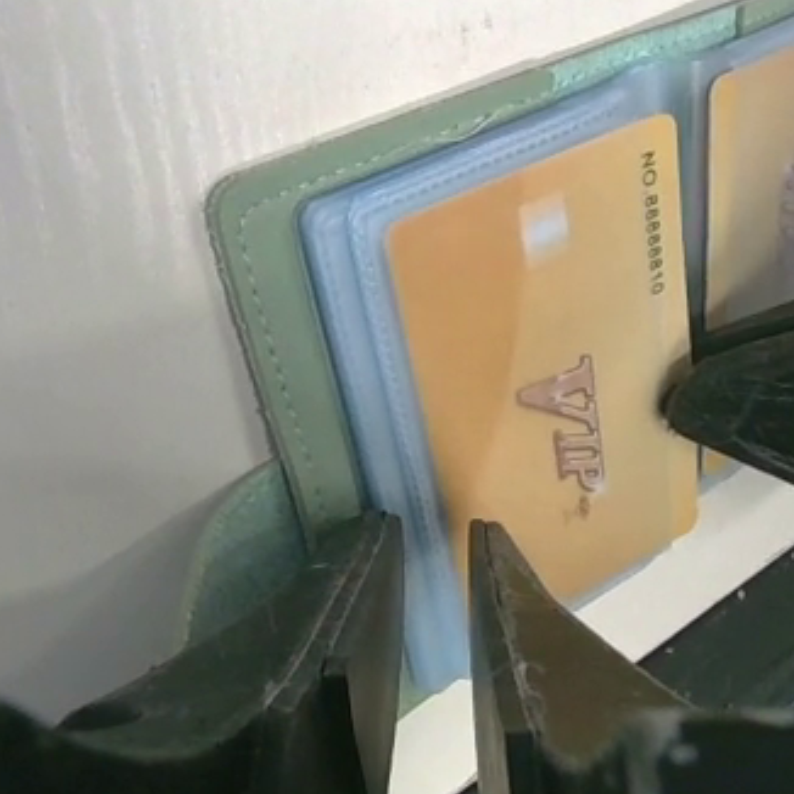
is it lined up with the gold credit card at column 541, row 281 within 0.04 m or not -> Yes
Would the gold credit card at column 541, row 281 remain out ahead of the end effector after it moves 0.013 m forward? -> Yes
